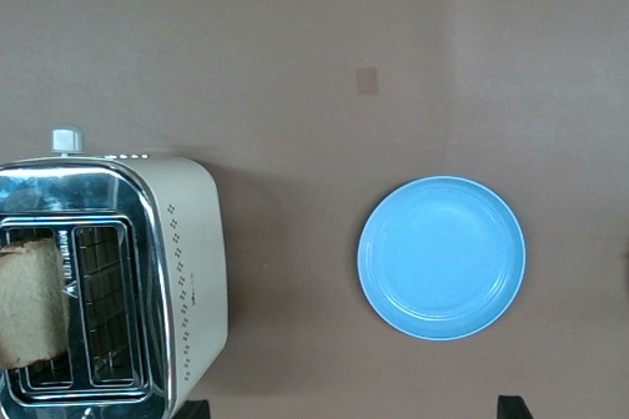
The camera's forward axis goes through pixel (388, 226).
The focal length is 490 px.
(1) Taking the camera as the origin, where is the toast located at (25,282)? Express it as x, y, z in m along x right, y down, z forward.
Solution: (-0.291, 0.045, 0.385)
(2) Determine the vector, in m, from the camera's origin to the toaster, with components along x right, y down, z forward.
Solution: (-0.209, -0.005, 0.393)
